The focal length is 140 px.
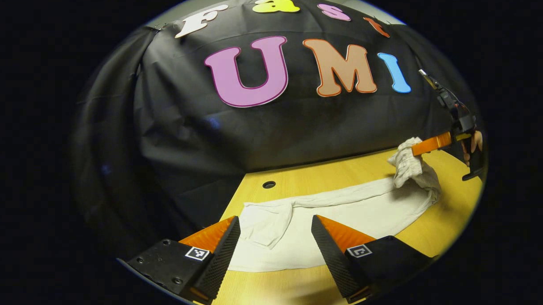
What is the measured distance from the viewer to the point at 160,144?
50.8cm

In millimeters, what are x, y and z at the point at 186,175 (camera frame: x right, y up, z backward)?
(-404, -119, -584)

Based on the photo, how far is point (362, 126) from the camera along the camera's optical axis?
529 mm

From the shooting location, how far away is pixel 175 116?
476 mm

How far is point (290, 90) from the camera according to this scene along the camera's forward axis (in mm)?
464

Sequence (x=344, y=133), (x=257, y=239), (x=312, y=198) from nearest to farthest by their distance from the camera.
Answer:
(x=257, y=239)
(x=312, y=198)
(x=344, y=133)

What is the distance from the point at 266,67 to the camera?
1.371 ft

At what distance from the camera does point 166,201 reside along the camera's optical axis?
22.12 inches

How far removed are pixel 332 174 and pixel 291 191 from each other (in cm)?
18.6

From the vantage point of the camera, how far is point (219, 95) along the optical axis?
0.463 m

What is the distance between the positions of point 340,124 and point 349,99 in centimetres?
13.0

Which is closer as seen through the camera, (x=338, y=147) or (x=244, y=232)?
(x=244, y=232)

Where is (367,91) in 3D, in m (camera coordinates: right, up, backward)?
(0.409, 0.306, -0.450)

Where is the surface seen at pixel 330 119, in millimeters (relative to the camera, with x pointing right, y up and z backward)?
(234, 155, -522)

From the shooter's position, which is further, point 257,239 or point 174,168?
point 174,168

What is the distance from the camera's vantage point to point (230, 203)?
1.608 ft

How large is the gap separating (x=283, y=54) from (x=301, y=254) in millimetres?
666

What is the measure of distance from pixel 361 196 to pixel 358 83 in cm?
49.5

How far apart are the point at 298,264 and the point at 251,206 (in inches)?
11.07

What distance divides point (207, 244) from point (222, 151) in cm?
53.7

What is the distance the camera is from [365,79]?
1.396 feet

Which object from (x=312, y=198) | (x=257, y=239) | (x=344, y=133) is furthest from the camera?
(x=344, y=133)
